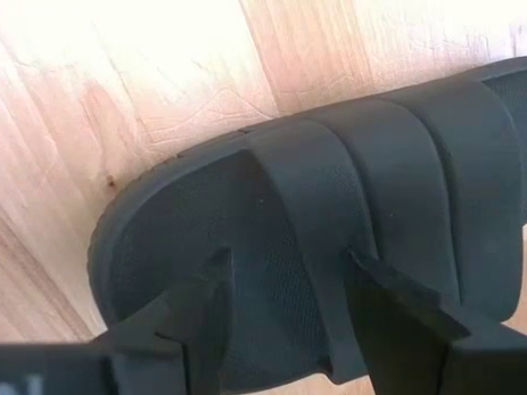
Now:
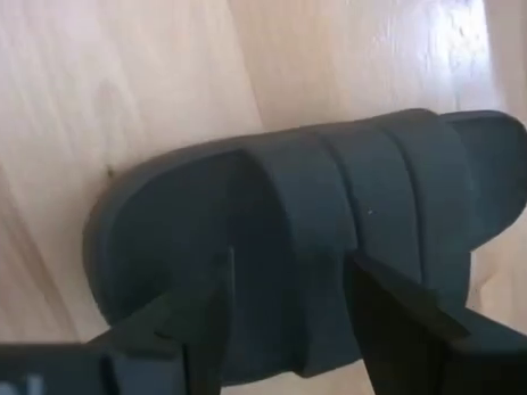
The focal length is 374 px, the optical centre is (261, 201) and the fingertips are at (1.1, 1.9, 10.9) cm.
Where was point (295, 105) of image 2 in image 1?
[316, 82]
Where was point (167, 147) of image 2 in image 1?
[171, 150]
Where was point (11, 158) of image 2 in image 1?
[3, 182]
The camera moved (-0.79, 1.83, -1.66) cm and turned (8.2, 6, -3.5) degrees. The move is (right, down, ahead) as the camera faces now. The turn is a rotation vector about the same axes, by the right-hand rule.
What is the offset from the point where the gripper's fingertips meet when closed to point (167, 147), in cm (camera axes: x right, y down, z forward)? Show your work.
In image 1: (171, 150)
Lens distortion: small
Without the rotation = (171, 150) rotated by (-8.2, -6, 3.5) degrees = (131, 196)
Disparity in y = 196 − 147 = 49 px
Pixels from centre = 196 − 201 = -5 px
Depth = (focal length × move down − pixels from centre × move ahead) ÷ disparity = (374 × 1.83 − (-5) × (-1.66)) ÷ 49 = (684.42 − 8.3) ÷ 49 = 676.12 ÷ 49 = 13.8 cm
Right of the camera = (x − centre x) × depth ÷ focal length = (167 − 261) × 13.8 ÷ 374 = -3.5 cm
Down from the camera = (y − centre y) × depth ÷ focal length = (147 − 201) × 13.8 ÷ 374 = -2.0 cm
Offset = (right, down, depth) − fingertips = (-3.5, -2.0, 13.8) − (1.1, 1.9, 10.9) = (-4.6, -3.9, 2.9) cm
Between the fingers? no
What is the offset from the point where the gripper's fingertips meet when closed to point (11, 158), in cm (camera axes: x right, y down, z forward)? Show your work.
In image 1: (3, 182)
Lens distortion: small
Without the rotation = (3, 182) rotated by (-8.2, -6, 3.5) degrees = (-59, 218)
Disparity in x = -59 − 11 = -70 px
Pixels from centre = -59 − 261 = -320 px
Depth = (focal length × move right − pixels from centre × move ahead) ÷ disparity = (374 × (-0.79) − (-320) × (-1.66)) ÷ (-70) = (-295.46 − 531.2) ÷ (-70) = -826.66 ÷ (-70) = 11.8 cm
Right of the camera = (x − centre x) × depth ÷ focal length = (11 − 261) × 11.8 ÷ 374 = -7.9 cm
Down from the camera = (y − centre y) × depth ÷ focal length = (158 − 201) × 11.8 ÷ 374 = -1.4 cm
Offset = (right, down, depth) − fingertips = (-7.9, -1.4, 11.8) − (1.1, 1.9, 10.9) = (-9.0, -3.3, 0.9) cm
Between the fingers? no
